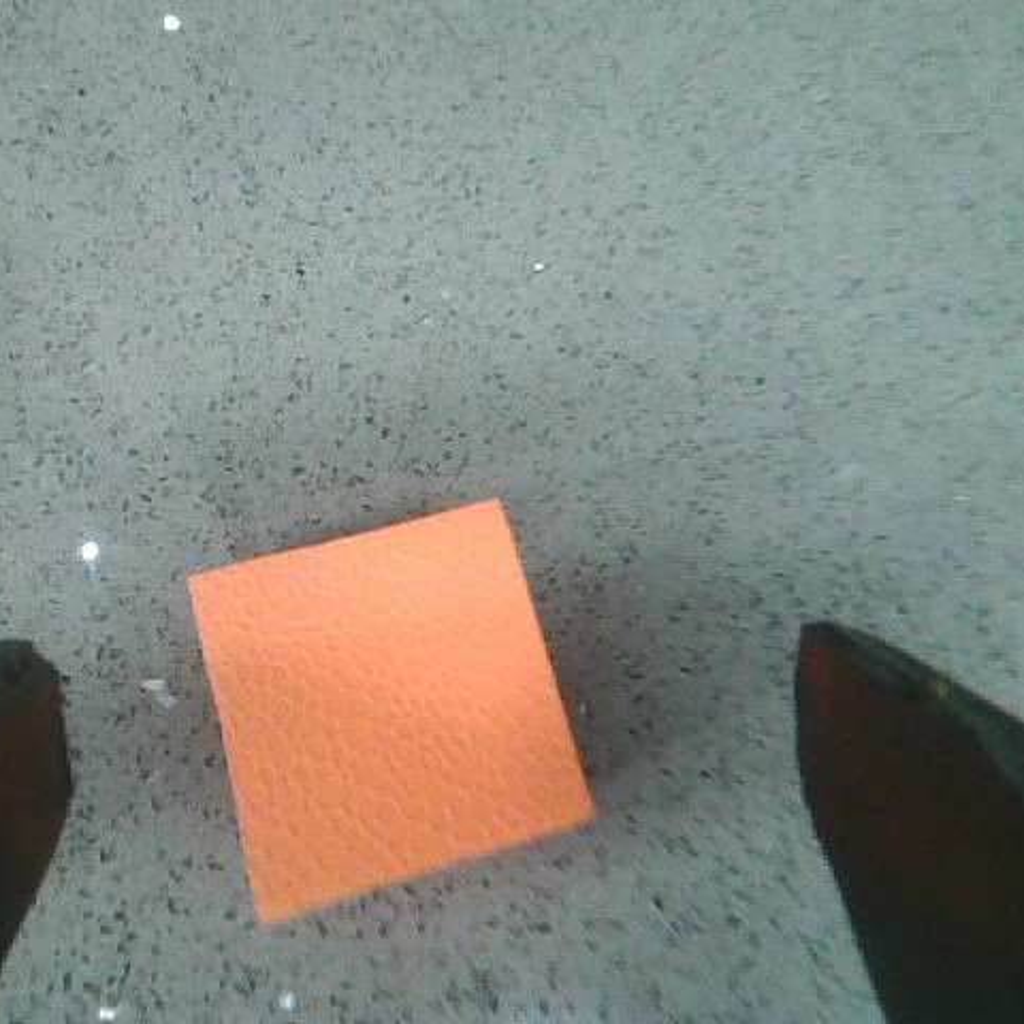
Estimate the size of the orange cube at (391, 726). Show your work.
Physical size ≈ 5.9 cm
Edge pixels: (343, 540), (428, 868)
Apparent size = √((428 - 343)² + (868 - 540)²) = 339 px
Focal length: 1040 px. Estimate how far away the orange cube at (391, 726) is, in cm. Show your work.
Distance = focal length · physical size / apparent size = 1040 · 5.9 / 339 = 18.1 cm
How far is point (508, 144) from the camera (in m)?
0.299
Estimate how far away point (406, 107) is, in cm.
30.1
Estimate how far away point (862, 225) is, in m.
0.296
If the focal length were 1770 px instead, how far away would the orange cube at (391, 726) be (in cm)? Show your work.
Distance = focal length · physical size / apparent size = 1770 · 5.9 / 339 = 30.8 cm
